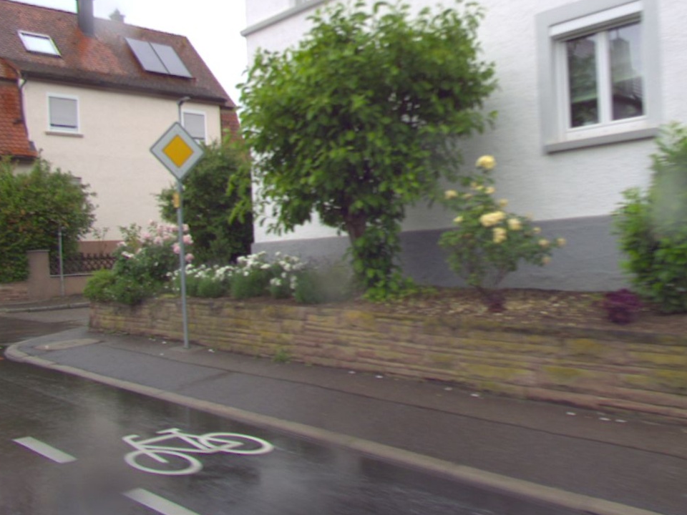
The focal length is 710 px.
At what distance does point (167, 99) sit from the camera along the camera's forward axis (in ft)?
91.4

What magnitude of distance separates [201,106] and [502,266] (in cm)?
2368

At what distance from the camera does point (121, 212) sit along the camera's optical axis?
2667 centimetres

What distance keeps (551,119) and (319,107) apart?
274 cm

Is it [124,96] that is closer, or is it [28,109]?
[28,109]

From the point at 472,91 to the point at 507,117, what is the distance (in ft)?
2.40

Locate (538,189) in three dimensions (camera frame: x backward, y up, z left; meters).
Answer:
(-8.43, 0.79, -2.36)

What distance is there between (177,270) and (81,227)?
12213 millimetres

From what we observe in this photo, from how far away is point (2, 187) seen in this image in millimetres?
21084

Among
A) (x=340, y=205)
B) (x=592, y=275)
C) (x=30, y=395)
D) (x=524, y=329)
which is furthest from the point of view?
(x=30, y=395)

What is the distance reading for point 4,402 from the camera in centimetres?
2074

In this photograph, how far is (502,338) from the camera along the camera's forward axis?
20.9 feet

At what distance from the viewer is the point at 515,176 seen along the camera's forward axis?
8.71 m

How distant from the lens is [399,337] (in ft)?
23.9

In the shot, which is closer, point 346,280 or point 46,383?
point 346,280

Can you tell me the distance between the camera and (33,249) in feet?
70.0

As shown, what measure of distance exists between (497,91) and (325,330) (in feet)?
11.7

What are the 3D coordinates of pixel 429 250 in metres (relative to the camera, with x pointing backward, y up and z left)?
(-9.73, 0.09, -1.20)

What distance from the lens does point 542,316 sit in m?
6.32

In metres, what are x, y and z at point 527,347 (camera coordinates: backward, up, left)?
(-6.14, -0.77, -1.61)

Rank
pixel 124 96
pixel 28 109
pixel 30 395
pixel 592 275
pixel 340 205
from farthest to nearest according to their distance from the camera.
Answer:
pixel 124 96
pixel 28 109
pixel 30 395
pixel 340 205
pixel 592 275

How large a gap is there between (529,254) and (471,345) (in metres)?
1.30
